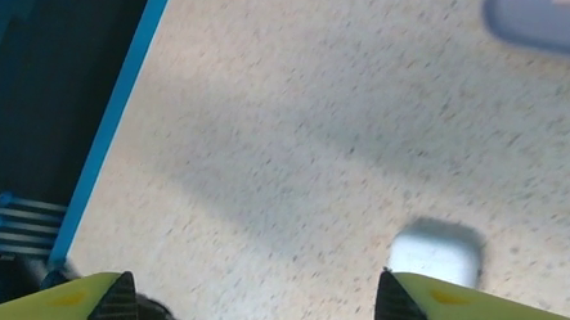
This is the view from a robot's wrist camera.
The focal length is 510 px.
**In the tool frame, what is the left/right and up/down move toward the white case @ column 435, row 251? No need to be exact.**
right by 12 cm; down by 16 cm

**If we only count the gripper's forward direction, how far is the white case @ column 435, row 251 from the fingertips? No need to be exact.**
18 cm

